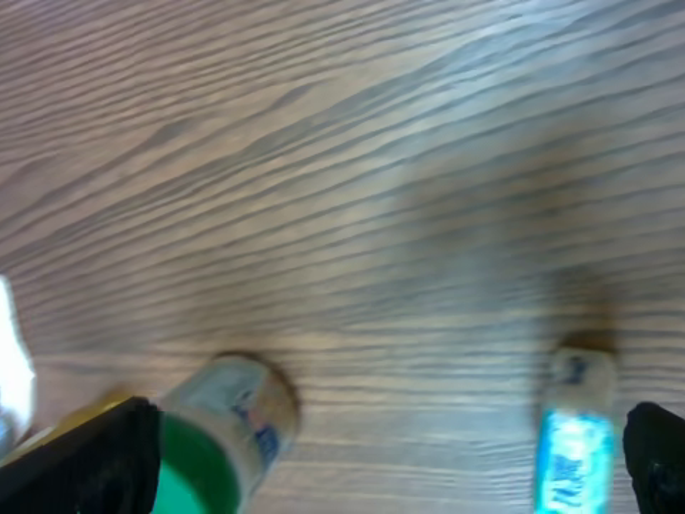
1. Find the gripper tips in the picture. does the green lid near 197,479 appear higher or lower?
lower
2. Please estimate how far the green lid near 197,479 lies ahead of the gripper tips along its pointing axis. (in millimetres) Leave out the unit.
62
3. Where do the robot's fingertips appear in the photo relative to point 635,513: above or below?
above
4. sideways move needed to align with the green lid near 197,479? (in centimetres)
left 8.6
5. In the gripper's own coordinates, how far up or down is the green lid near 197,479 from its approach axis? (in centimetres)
down 9.2
